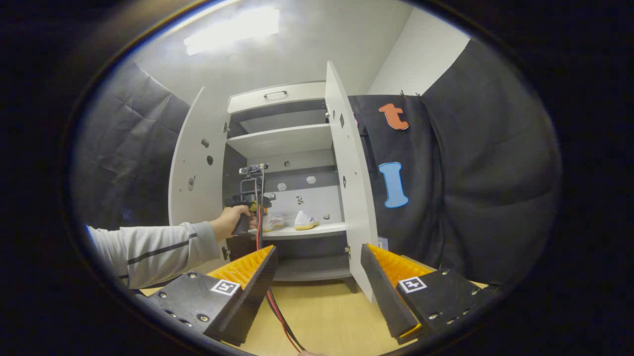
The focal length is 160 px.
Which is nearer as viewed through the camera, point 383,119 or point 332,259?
point 332,259

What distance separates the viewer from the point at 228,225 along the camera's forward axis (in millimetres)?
348

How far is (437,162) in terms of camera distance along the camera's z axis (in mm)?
920

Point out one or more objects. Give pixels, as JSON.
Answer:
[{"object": "grey sleeve", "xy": [148, 249]}, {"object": "wooden floor", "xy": [322, 316]}]

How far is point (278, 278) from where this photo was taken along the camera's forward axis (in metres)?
0.450

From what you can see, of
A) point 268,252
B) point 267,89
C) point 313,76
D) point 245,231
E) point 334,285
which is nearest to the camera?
point 268,252

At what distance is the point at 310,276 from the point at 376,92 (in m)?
2.511

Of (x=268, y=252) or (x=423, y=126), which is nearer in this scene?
(x=268, y=252)

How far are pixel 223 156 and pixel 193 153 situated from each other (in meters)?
0.200

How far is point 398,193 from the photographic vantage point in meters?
0.898

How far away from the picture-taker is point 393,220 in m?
0.877

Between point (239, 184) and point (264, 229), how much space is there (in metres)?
0.357

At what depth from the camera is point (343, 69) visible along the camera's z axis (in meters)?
1.670

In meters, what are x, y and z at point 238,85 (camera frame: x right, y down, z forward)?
(-1.143, -1.575, 1.667)

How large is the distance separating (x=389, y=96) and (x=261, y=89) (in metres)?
1.017

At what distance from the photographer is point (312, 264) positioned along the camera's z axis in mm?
580

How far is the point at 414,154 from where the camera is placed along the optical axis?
3.089 feet

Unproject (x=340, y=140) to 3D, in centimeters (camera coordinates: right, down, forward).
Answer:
(6.6, -13.9, 45.2)
